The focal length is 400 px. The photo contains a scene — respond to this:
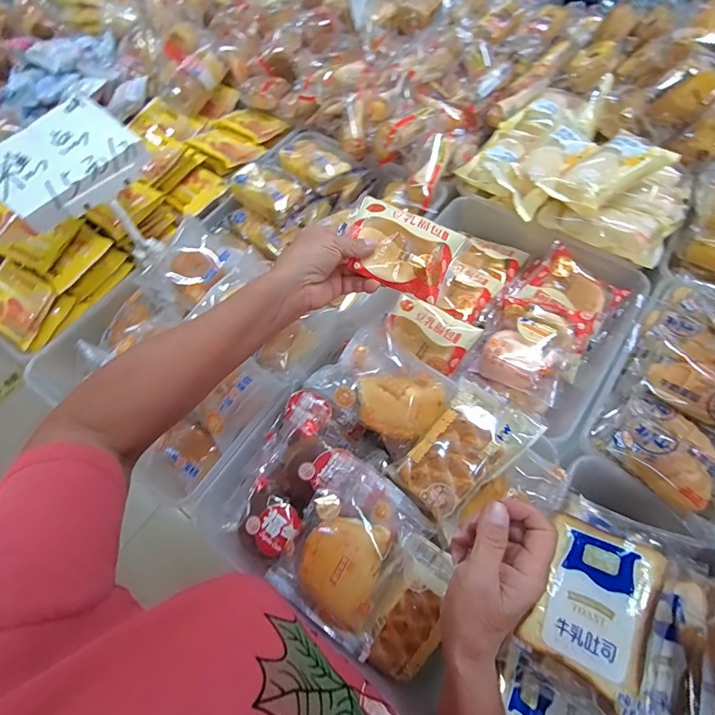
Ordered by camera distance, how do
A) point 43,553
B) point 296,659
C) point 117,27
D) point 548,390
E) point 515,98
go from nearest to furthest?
point 43,553 < point 296,659 < point 548,390 < point 515,98 < point 117,27

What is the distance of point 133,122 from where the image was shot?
653mm

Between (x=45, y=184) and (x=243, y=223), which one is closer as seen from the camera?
(x=45, y=184)

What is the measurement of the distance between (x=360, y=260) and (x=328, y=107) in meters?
0.34

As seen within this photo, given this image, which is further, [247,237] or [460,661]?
[247,237]

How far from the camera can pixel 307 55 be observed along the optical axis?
2.239 ft

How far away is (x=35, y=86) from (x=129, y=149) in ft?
1.16

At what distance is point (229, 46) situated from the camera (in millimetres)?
633

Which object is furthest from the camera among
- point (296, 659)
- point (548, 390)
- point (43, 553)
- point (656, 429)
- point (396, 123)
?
point (396, 123)

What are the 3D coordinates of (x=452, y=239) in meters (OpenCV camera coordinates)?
(0.097, -0.120, 0.408)

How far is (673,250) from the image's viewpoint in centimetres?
51.0

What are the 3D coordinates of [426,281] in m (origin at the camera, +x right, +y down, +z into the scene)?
(0.065, -0.072, 0.377)

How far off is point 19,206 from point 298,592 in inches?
18.44

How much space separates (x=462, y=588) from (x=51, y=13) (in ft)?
3.57

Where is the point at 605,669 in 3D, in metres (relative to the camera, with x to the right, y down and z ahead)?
(0.173, 0.217, 0.280)

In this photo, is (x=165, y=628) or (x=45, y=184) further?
(x=45, y=184)

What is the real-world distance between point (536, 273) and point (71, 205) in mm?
556

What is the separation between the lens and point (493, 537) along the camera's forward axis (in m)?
0.28

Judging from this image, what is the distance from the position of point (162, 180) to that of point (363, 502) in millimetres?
509

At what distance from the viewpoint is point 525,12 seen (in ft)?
2.06

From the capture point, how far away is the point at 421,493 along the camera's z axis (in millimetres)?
375

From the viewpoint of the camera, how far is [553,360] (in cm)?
48.5

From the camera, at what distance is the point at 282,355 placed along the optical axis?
18.12 inches
